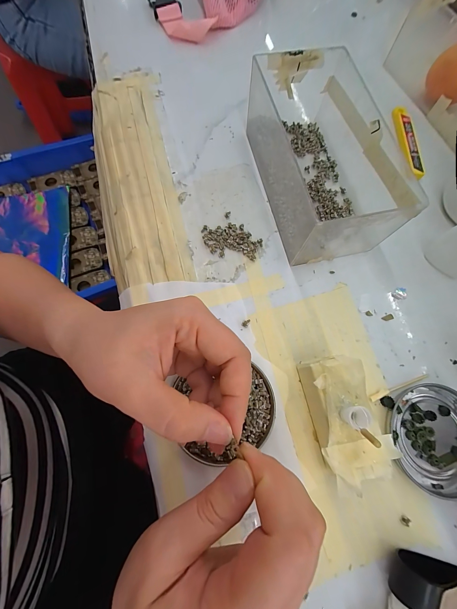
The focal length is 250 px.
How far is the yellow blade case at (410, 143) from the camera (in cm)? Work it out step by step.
Endpoints: (398, 107), (418, 179)
Physical size ≈ 8.6 cm
Size in pixels = √((418 − 398)² + (179 − 107)²) = 75 px
Depth = focal length × physical size / size in pixels = 250 × 8.6 / 75 = 28.7 cm
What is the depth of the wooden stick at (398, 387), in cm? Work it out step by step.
Endpoints: (369, 397), (426, 377)
Physical size ≈ 5.1 cm
Size in pixels = √((426 − 369)² + (397 − 377)²) = 60 px
Depth = focal length × physical size / size in pixels = 250 × 5.1 / 60 = 21.2 cm
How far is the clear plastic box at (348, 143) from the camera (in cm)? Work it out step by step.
Endpoints: (296, 49), (365, 252)
Physical size ≈ 20.1 cm
Size in pixels = √((365 − 296)² + (252 − 49)²) = 214 px
Depth = focal length × physical size / size in pixels = 250 × 20.1 / 214 = 23.5 cm
